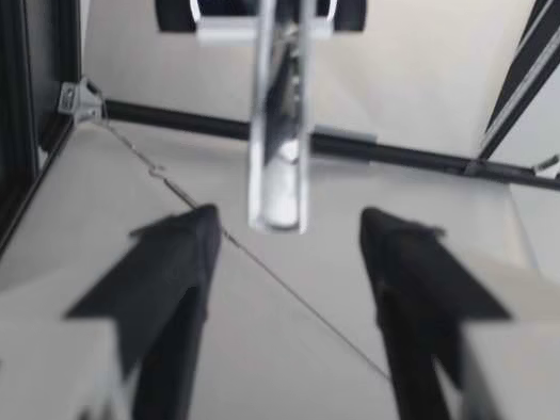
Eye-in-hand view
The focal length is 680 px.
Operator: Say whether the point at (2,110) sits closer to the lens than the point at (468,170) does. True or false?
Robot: True.
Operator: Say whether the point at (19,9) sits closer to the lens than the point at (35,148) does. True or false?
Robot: True.
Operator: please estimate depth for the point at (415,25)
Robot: Approximately 92.5 cm.
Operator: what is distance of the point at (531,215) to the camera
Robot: Somewhere near 98.1 cm.
